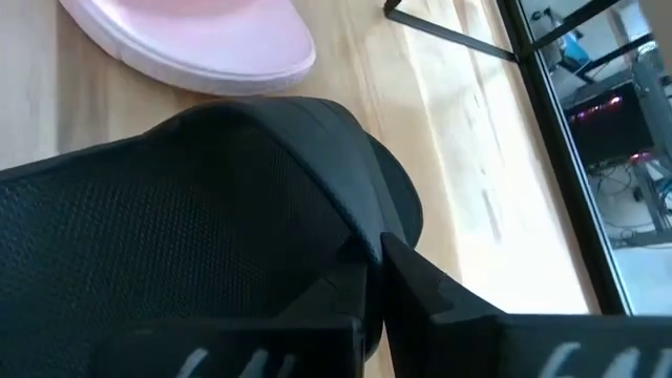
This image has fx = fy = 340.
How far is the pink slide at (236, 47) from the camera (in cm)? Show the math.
Real span ~ 9.6 cm
Edge pixels: (102, 47), (313, 47)
Span in pixels = 313 - 102 = 211 px
Depth = focal length * real span / span in pixels = 340 * 9.6 / 211 = 15.5 cm
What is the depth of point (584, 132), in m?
2.527
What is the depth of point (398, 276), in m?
0.077
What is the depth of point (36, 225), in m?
0.099
